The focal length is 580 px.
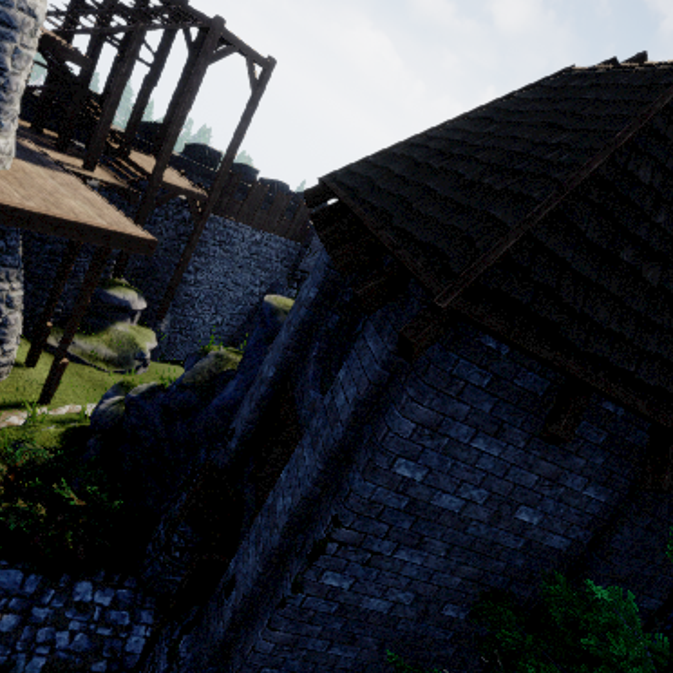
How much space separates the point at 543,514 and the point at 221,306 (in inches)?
1116

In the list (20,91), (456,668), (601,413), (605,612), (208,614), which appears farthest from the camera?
(20,91)

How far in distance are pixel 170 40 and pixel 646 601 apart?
24390 millimetres

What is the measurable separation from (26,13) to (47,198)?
13.5 ft

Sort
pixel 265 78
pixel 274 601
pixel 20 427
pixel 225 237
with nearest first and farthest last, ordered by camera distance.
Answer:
pixel 274 601
pixel 20 427
pixel 265 78
pixel 225 237

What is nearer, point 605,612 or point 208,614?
point 605,612

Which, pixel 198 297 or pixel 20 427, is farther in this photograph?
pixel 198 297

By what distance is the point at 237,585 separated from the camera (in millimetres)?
6764

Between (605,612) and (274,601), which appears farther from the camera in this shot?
(274,601)

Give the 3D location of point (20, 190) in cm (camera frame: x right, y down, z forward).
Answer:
(-785, -349, 1640)

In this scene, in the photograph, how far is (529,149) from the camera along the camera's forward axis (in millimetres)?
6383

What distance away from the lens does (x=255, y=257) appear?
3276cm

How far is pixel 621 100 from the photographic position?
6374 mm

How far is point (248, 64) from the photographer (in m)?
24.6

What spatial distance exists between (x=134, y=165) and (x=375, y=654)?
2247cm

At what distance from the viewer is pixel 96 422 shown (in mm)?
12761

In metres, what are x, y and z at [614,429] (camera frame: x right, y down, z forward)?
(2.89, 0.97, 5.65)

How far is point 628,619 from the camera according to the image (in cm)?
369

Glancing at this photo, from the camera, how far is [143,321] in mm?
27943

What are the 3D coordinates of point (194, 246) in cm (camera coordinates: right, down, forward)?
(-608, -370, 2732)

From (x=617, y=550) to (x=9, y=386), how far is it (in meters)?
18.4

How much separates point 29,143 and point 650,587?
72.9 feet

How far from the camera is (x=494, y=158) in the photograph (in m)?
6.73
